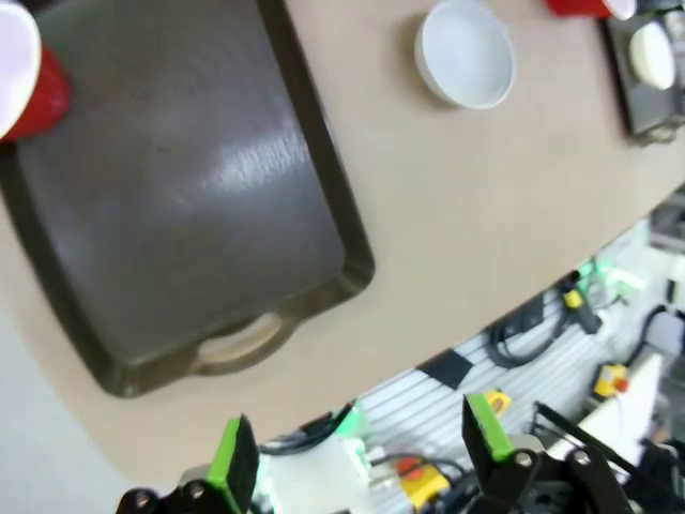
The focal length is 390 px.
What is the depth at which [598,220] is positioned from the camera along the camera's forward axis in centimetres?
56.8

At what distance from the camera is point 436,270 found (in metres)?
0.462

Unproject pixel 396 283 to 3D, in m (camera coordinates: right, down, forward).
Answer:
(0.072, 0.020, 0.440)

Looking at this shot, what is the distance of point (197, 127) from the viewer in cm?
30.7

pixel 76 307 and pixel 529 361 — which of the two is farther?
pixel 529 361

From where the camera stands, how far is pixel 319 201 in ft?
1.220

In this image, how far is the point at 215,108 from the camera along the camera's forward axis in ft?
1.013

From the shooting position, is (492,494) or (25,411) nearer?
(492,494)

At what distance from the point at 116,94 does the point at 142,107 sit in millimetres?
28

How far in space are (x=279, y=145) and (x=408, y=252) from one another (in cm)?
19.0

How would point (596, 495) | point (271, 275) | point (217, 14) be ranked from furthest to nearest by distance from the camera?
point (271, 275), point (217, 14), point (596, 495)

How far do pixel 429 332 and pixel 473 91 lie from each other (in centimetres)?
29.5

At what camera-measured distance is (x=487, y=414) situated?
11.1 cm

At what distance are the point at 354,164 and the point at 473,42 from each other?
188 mm

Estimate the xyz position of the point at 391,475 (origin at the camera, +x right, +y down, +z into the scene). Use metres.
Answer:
(0.107, 0.392, 0.646)

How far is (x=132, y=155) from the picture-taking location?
0.290 m

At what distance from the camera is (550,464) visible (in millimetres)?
87

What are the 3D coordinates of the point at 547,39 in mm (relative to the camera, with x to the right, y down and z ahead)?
(298, -316, 419)

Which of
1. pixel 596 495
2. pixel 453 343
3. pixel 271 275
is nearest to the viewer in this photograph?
pixel 596 495

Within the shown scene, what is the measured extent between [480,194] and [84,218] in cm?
43.9

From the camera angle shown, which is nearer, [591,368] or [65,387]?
[65,387]

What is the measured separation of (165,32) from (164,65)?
3.1 cm

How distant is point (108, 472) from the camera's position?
34.4 centimetres
